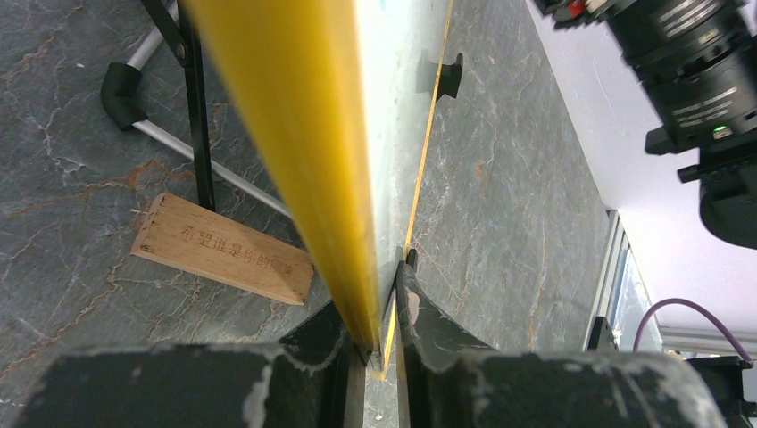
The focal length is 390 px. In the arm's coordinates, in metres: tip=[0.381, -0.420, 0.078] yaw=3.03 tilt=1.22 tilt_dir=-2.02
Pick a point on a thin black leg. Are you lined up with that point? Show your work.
Thin black leg: at (195, 107)
Spot straight below the gripper: (307, 269)
Error right in the image ~ -0.056 m
Error up in the image ~ 0.068 m
Image right, in the arm's axes = (cos(yaw), sin(yaw)) = (cos(3.03), sin(3.03)) = (-0.994, 0.111)
Image up, in the arm's axes = (-sin(yaw), cos(yaw)) = (-0.111, -0.994)
Move = error right * image right + error up * image up = -0.056 * (-0.994, 0.111) + 0.068 * (-0.111, -0.994) = (0.048, -0.074) m
Target = tip + move = (0.381, -0.420) + (0.048, -0.074) = (0.429, -0.494) m
Distance to move = sqrt(0.048**2 + (-0.074)**2) = 0.088 m
Lined up (within 0.02 m)? 0.088 >= 0.02, so no
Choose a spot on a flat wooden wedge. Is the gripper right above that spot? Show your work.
Flat wooden wedge: at (224, 251)
Spot straight below the gripper: (307, 269)
Error right in the image ~ -0.041 m
Error up in the image ~ 0.005 m
Image right, in the arm's axes = (cos(yaw), sin(yaw)) = (cos(3.03), sin(3.03)) = (-0.994, 0.111)
Image up, in the arm's axes = (-sin(yaw), cos(yaw)) = (-0.111, -0.994)
Move = error right * image right + error up * image up = -0.041 * (-0.994, 0.111) + 0.005 * (-0.111, -0.994) = (0.040, -0.010) m
Target = tip + move = (0.381, -0.420) + (0.040, -0.010) = (0.421, -0.430) m
Distance to move = sqrt(0.040**2 + (-0.010)**2) = 0.041 m
Lined up (within 0.02 m)? 0.041 >= 0.02, so no
